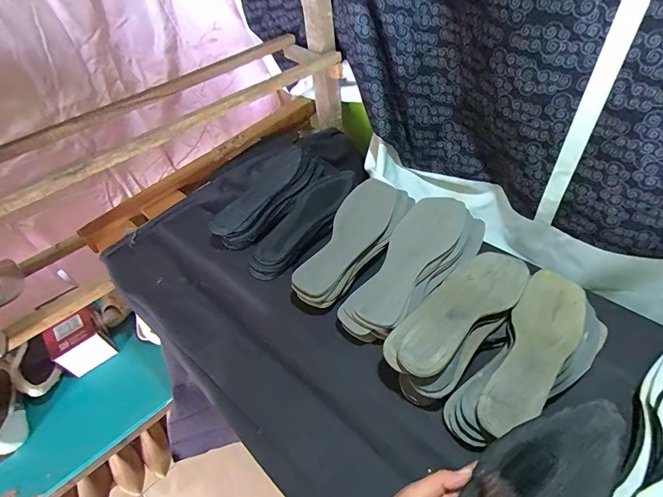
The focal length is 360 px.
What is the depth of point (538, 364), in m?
0.427
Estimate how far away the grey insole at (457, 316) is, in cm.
46.7
